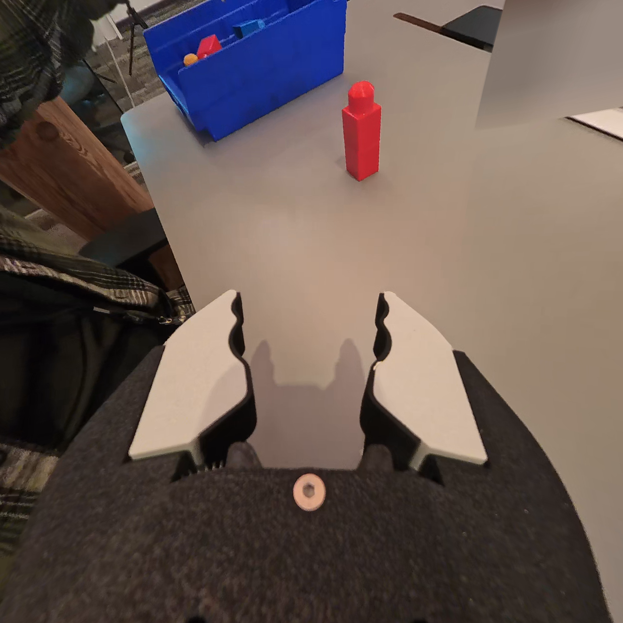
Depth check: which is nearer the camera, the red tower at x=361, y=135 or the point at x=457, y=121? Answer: The red tower at x=361, y=135
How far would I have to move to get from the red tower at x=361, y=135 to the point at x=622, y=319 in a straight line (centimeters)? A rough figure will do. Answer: 30 cm
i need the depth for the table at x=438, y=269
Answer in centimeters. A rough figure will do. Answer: 27 cm
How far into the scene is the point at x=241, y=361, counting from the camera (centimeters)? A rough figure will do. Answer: 9 cm
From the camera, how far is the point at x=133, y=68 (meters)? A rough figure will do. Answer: 2.68 m
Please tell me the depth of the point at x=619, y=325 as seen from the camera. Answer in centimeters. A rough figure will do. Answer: 22 cm
